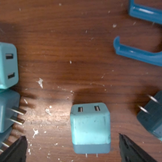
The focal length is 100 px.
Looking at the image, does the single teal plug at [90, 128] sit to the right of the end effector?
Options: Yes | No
Yes

